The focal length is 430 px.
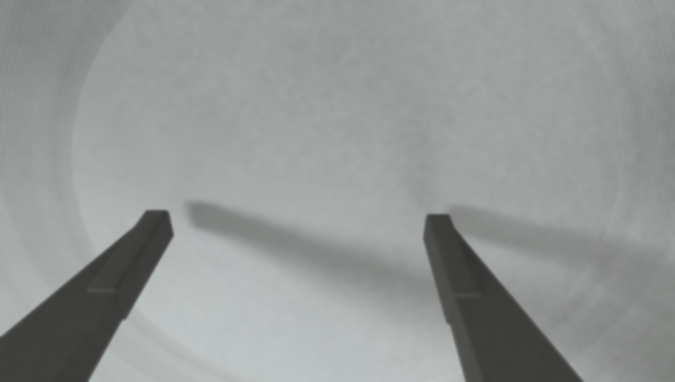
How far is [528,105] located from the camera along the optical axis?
3.98 inches

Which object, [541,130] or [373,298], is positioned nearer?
[541,130]

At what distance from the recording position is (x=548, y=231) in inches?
4.68

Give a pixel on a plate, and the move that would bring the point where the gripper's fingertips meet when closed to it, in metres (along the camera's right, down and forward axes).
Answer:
(345, 177), offset (0.012, -0.012, 0.002)

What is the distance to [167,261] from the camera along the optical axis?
4.97 inches

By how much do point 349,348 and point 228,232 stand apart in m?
0.058

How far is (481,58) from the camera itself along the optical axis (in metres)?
0.096

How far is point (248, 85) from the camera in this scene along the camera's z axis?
0.100 metres

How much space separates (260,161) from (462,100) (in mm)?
52

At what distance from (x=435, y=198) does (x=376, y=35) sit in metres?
0.045

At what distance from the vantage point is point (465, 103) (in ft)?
0.332

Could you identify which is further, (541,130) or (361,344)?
(361,344)

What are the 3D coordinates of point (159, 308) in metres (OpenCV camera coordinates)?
(-0.056, 0.037, 0.136)

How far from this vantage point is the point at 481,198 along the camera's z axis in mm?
114

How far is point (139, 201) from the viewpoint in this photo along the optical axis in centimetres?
11.6

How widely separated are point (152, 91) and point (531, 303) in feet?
0.403

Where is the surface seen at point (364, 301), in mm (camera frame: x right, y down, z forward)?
(8, 34, 133)

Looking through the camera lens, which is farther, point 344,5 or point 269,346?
point 269,346
